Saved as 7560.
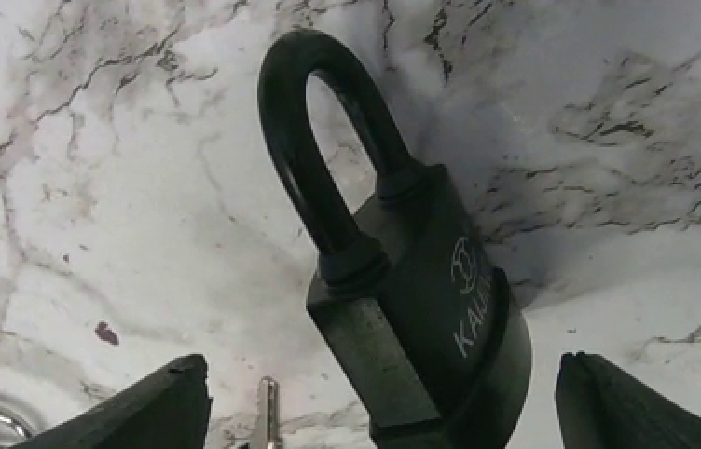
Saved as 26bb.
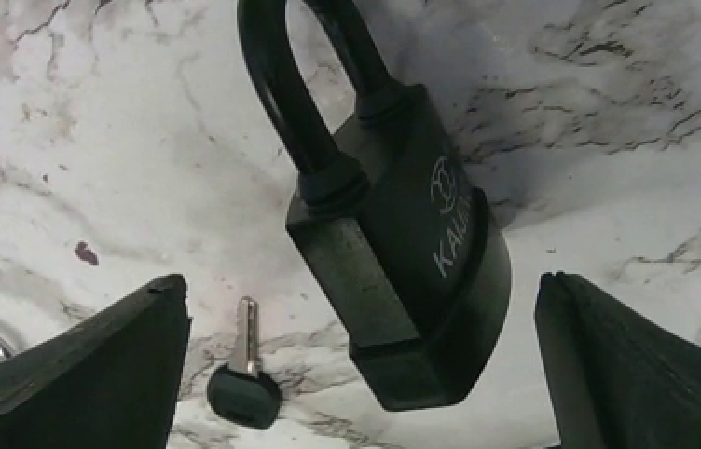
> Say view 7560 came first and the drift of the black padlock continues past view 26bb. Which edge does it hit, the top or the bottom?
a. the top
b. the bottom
a
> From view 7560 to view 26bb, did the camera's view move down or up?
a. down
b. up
a
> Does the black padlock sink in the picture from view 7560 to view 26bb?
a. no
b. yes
a
